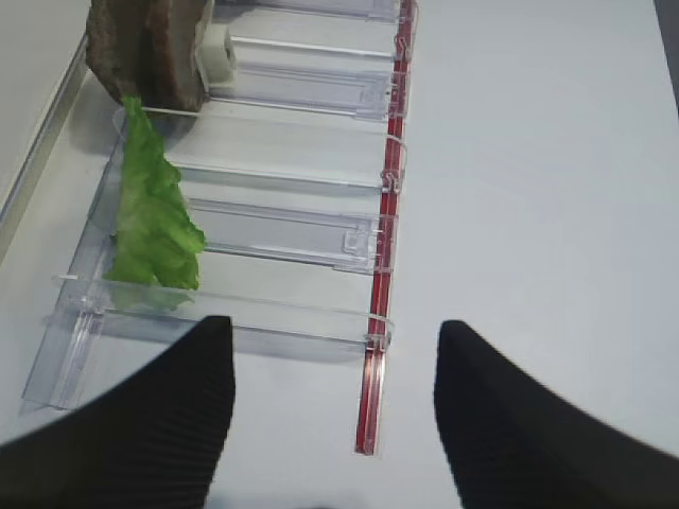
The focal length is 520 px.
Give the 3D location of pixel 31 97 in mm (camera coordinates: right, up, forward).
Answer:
(-218, 99, 367)

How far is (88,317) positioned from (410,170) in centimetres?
21.8

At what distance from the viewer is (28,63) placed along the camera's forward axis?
0.379m

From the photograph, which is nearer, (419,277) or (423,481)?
(423,481)

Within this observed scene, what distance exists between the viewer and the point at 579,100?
1.240ft

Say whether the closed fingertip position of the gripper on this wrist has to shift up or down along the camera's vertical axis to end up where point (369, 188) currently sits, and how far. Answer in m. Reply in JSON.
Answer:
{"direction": "up", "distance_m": 0.059}

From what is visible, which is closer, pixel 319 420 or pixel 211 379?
pixel 211 379

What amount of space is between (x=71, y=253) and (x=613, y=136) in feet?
1.202

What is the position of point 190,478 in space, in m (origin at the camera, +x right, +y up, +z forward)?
(-0.026, -0.041, 0.090)

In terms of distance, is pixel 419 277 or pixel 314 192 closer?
pixel 419 277

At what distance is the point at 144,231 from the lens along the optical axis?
10.21 inches

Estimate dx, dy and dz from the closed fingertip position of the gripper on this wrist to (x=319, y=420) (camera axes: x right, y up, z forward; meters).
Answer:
(-0.012, -0.073, 0.158)

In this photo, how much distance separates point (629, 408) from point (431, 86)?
0.801 ft

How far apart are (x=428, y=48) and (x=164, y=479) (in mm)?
380

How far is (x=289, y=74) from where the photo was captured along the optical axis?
384 mm

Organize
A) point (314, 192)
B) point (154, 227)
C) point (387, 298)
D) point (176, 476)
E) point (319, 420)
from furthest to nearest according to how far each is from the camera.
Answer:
point (314, 192)
point (387, 298)
point (319, 420)
point (154, 227)
point (176, 476)

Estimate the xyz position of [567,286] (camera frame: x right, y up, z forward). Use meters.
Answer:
(0.136, -0.029, 0.316)

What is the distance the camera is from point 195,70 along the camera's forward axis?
1.095 ft

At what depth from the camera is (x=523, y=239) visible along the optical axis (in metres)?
0.329

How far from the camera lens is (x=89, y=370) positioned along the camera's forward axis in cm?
28.8

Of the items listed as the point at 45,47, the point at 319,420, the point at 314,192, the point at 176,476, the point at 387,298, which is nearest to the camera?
the point at 176,476

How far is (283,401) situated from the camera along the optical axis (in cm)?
28.4

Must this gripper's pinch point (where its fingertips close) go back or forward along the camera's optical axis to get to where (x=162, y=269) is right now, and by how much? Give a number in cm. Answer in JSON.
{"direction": "forward", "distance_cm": 14.4}

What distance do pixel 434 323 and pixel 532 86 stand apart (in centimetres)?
19.9

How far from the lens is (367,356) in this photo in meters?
0.295

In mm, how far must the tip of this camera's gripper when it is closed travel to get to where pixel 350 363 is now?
177

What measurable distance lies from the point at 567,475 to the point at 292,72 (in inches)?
14.27
